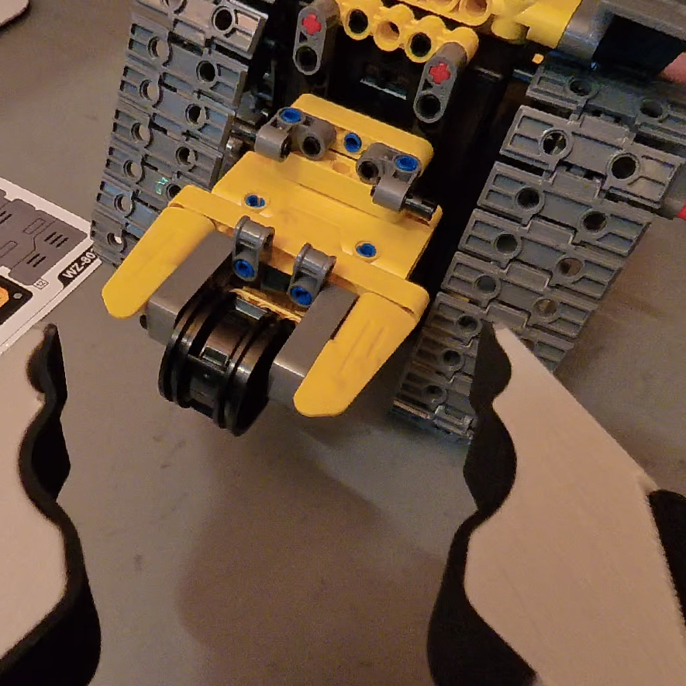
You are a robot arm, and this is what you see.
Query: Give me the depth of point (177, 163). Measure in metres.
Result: Roughly 0.179 m.
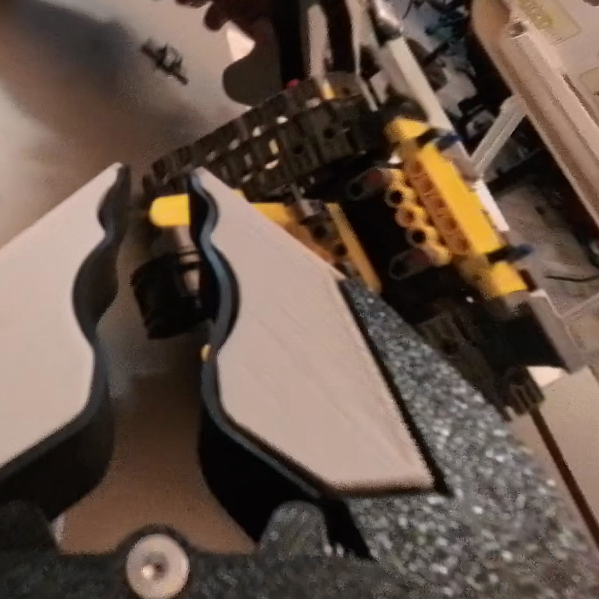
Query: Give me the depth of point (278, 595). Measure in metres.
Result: Roughly 0.055 m.
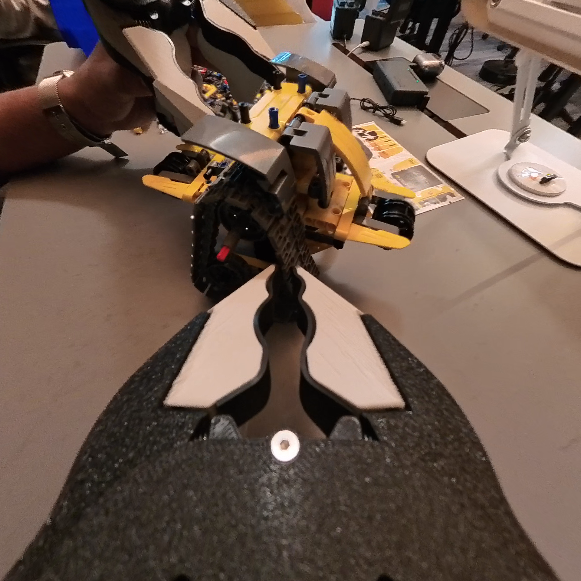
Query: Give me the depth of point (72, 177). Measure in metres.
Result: Roughly 0.289 m.
